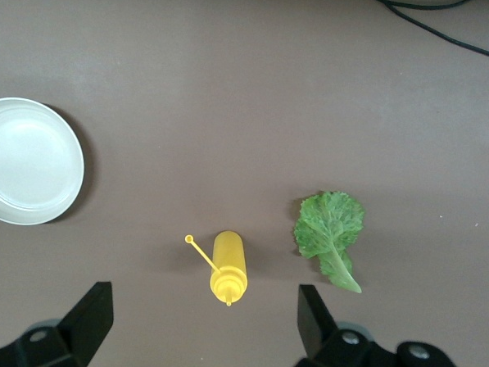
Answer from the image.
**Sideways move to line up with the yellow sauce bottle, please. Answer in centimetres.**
1.4 to the right

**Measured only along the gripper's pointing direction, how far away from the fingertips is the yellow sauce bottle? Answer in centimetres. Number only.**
21.3

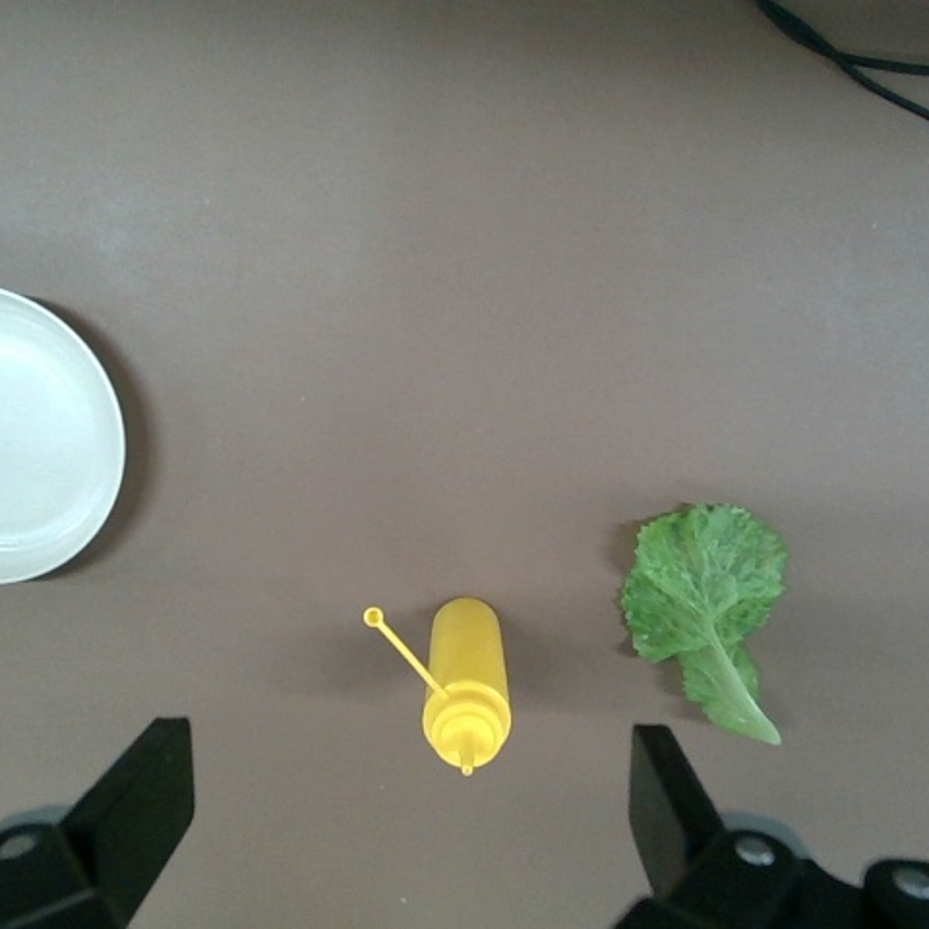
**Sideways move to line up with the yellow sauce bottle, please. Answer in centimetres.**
1.4 to the right

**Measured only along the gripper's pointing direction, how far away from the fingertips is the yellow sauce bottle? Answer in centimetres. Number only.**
21.3

